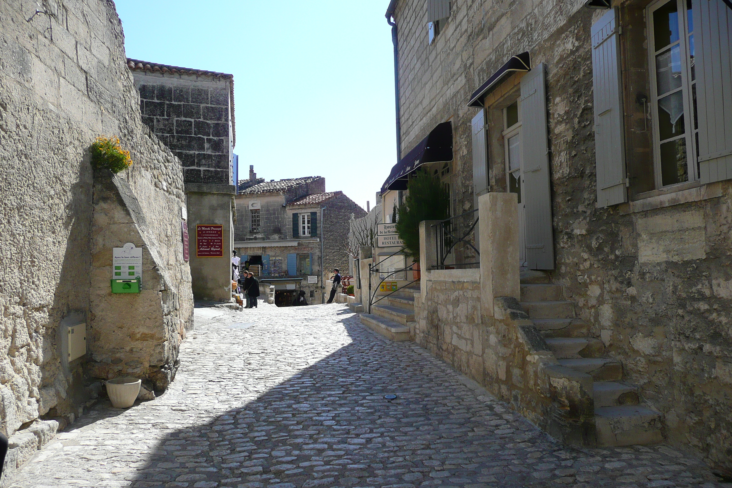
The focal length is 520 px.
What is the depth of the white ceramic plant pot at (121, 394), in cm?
457.0
